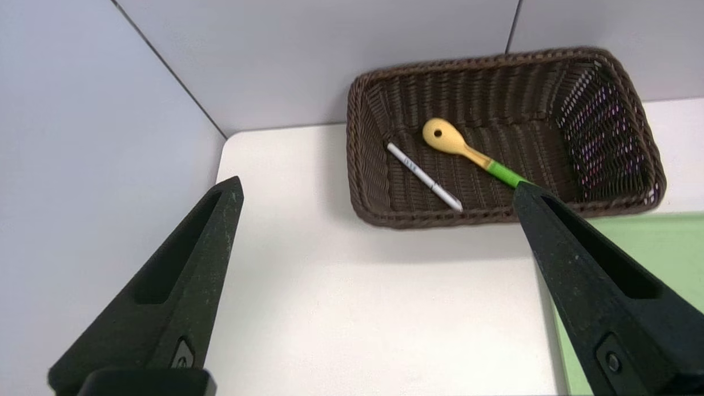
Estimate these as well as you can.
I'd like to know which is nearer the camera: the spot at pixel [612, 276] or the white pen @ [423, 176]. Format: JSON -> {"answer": "spot at pixel [612, 276]"}
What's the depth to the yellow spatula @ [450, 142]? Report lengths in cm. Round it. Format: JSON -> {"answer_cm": 47}
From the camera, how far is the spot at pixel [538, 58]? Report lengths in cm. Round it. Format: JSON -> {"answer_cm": 41}
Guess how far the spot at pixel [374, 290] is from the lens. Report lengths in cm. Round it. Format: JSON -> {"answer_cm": 43}
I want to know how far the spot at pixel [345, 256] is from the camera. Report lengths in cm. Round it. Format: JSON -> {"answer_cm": 46}
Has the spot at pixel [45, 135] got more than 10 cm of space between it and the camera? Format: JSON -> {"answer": true}
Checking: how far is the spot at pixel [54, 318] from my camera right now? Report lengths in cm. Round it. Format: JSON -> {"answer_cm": 30}
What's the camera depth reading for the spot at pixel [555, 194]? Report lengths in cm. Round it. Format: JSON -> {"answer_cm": 44}
